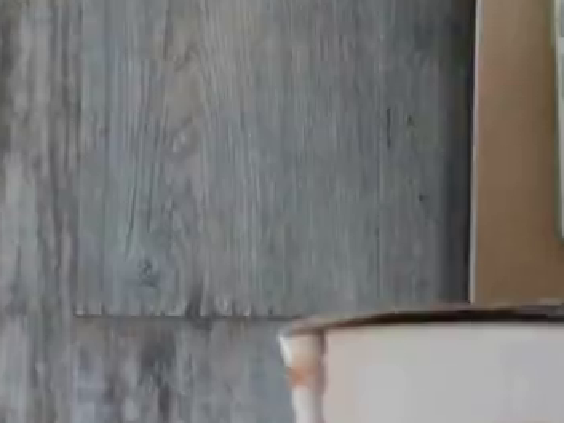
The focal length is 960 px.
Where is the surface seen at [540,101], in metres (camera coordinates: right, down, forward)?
(0.092, -0.039, 0.344)

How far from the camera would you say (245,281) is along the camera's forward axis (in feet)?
1.375

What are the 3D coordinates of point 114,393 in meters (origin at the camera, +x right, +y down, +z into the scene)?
(-0.072, 0.079, 0.413)

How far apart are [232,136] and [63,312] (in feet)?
0.349

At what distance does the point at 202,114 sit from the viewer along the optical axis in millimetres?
430

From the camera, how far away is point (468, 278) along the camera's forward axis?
13.75 inches

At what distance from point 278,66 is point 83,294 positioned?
13.2 cm

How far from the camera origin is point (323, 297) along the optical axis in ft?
1.368

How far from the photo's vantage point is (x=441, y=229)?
42.0cm

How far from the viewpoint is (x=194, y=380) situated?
413 mm

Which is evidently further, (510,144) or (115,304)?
(115,304)

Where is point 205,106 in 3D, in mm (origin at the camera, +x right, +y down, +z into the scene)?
(-34, -46, 431)

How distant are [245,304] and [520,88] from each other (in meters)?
0.150

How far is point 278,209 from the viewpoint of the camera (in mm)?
423

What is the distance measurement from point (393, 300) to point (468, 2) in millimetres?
128

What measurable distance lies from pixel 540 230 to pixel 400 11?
0.141 metres

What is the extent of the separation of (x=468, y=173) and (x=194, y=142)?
132 mm

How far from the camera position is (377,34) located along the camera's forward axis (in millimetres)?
433

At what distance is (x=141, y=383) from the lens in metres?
0.414
